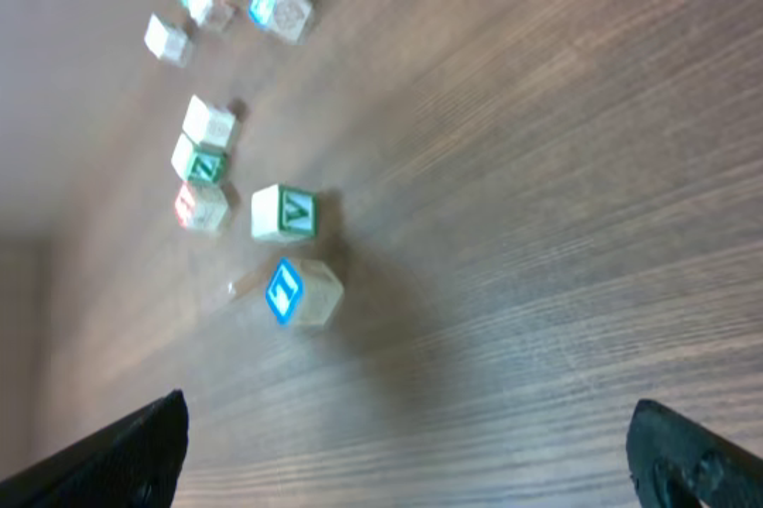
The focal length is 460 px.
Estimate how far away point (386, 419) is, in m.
0.245
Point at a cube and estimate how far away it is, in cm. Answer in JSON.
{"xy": [286, 212], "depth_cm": 28.5}
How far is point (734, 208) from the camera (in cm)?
15.2
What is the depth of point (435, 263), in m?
0.234
